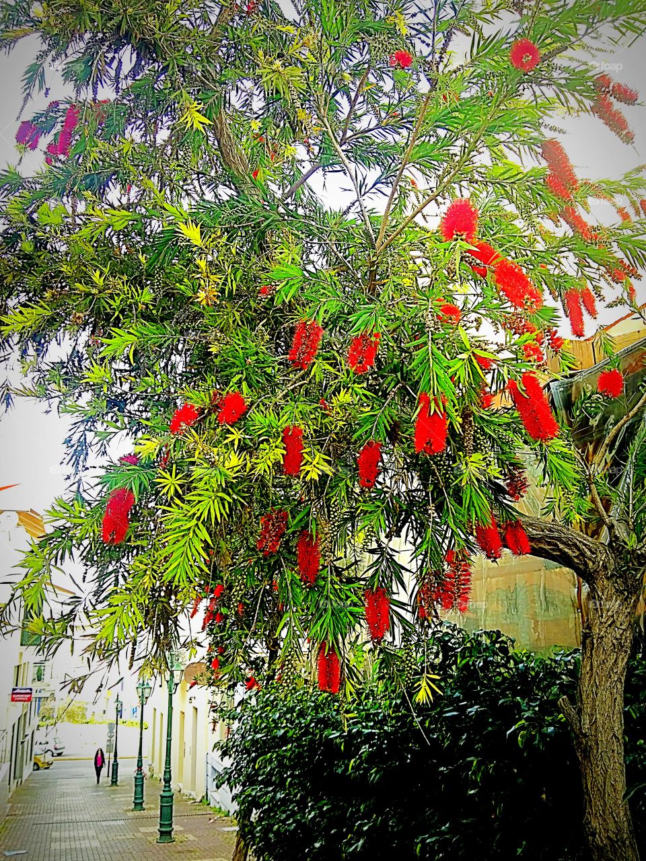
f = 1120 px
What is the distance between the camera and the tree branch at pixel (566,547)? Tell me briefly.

Looks like 4.13 meters.

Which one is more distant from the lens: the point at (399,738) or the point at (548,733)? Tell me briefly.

It's the point at (399,738).

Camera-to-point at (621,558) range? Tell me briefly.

Approximately 4.16 meters.

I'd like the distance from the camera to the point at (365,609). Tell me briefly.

Close to 3.61 meters.

